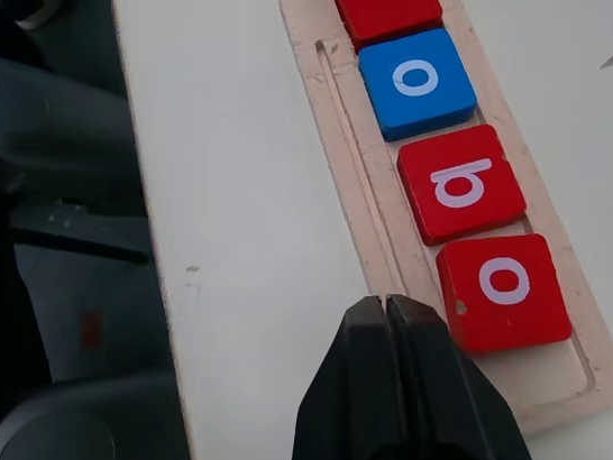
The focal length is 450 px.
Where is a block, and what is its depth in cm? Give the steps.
Pixel: (461, 187)
Endpoints: (409, 200), (510, 166)
Apparent size = √((510 − 409)² + (200 − 166)²) = 107 px
True size ≈ 3.3 cm
Depth = focal length × true size ÷ apparent size = 450 × 3.3 ÷ 107 = 13.9 cm
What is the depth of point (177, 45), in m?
0.159
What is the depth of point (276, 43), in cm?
15.7
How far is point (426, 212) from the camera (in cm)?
13.1
